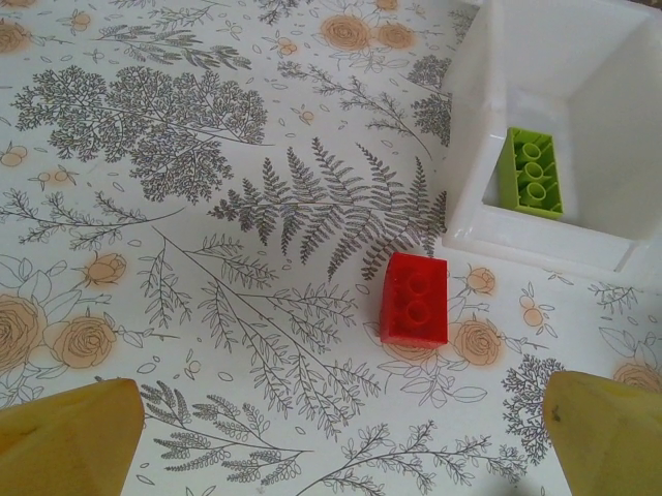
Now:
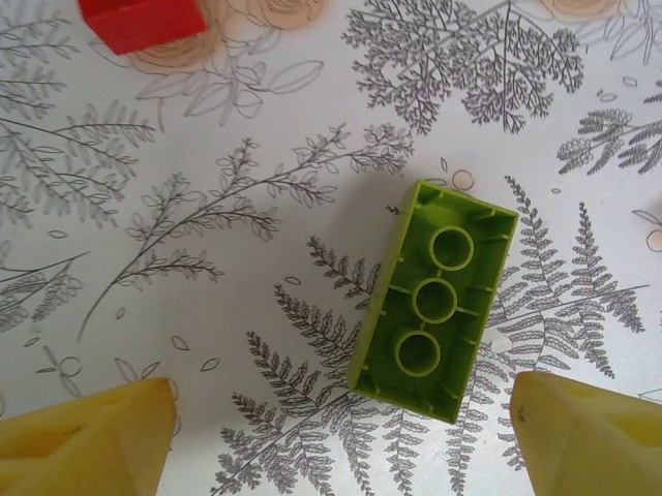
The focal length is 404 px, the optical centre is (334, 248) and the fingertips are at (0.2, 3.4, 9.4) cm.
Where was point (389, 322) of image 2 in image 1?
out of view
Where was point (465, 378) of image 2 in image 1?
out of view
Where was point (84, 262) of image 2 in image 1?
[308, 457]
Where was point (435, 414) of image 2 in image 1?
out of view
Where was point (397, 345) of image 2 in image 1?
out of view
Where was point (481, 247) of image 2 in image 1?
out of view
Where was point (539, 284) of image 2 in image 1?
out of view
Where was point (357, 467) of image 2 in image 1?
out of view
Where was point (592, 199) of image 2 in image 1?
out of view
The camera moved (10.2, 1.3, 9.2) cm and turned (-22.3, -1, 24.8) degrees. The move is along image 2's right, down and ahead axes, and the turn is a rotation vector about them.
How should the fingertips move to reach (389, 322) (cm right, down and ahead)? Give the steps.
In image 1: out of view, so can't triangulate
Depth ≈ 12.9 cm
Right of the camera = (x - centre x) × depth / focal length = (389 - 334) × 12.9 / 404 = 1.8 cm
Down from the camera = (y - centre y) × depth / focal length = (322 - 248) × 12.9 / 404 = 2.4 cm
Offset = (right, down, depth) - fingertips = (1.8, 2.4, 12.9) - (0.2, 3.4, 9.4) = (1.6, -1.0, 3.5) cm
If I closed now, would that point be between the fingertips? no
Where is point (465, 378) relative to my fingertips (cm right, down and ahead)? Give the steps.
In image 1: out of view, so can't triangulate
Depth ≈ 11.4 cm
Right of the camera = (x - centre x) × depth / focal length = (465 - 334) × 11.4 / 404 = 3.7 cm
Down from the camera = (y - centre y) × depth / focal length = (378 - 248) × 11.4 / 404 = 3.7 cm
Offset = (right, down, depth) - fingertips = (3.7, 3.7, 11.4) - (0.2, 3.4, 9.4) = (3.5, 0.3, 2.0) cm
If I closed now, would that point be between the fingertips? no
